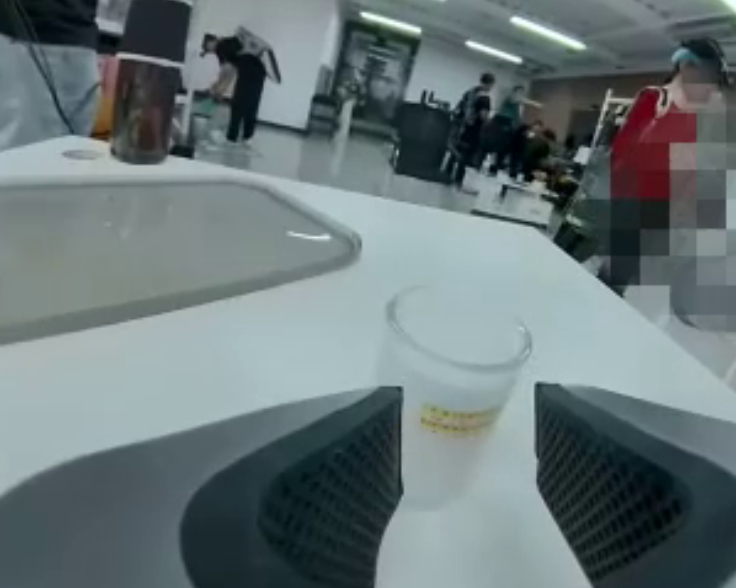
please estimate depth for the surface at (294, 92)
Use a full sentence.

Relative to the camera, the surface at (294, 92) sits at a depth of 5205 millimeters.

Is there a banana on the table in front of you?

No, there isn't.

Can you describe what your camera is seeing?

A clear cup with yellow markings stands on a white table between two dark gripper fingers, with a tray and a dark bottle-like container nearby and several people in the large room behind.

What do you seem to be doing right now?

I seem to be reaching my open gripper towards a clear cup to pick it up.

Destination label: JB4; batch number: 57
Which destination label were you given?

The destination label is JB4.

